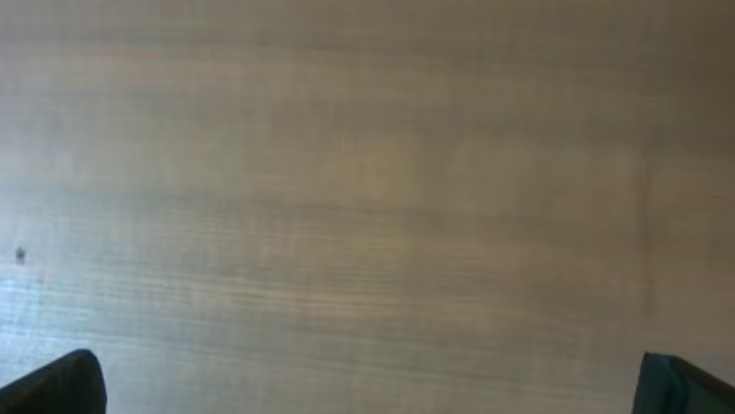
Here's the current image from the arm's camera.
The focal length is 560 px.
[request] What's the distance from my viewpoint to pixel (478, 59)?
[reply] about 316 millimeters
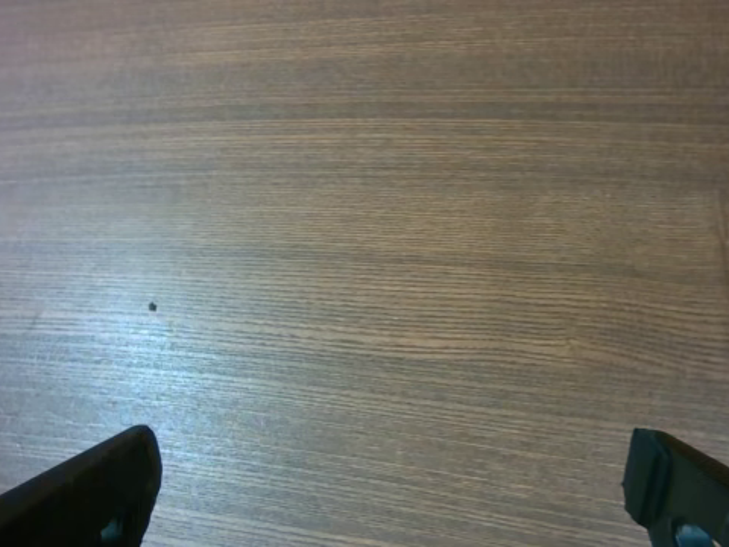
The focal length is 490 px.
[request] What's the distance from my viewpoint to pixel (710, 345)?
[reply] about 219 millimeters
